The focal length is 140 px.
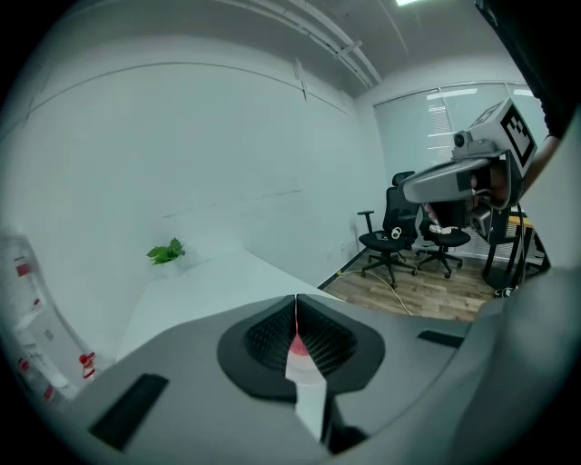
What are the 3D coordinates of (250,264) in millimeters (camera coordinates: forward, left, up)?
(628, 201, -158)

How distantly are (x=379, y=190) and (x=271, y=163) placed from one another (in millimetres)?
1868

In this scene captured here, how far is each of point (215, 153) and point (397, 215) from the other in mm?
1920

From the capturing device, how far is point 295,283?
438 millimetres

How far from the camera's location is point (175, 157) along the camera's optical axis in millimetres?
561

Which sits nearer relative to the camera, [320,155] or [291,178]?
[291,178]

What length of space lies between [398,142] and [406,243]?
156.3 centimetres

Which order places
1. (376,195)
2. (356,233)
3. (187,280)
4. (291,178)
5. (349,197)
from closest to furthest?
(187,280), (291,178), (349,197), (356,233), (376,195)

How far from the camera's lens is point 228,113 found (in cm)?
68.8

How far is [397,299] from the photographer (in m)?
1.034

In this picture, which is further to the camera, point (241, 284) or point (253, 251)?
point (253, 251)

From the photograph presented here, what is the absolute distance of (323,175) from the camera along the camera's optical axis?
1287mm

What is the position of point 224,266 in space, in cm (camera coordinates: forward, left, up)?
(64.0, 34.2, -17.6)

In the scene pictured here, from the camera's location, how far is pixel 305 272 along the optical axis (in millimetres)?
1257

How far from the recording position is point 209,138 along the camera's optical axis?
25.79 inches

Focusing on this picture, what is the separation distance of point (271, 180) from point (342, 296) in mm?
1277

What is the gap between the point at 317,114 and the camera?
117.3 cm

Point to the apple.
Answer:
(298, 346)
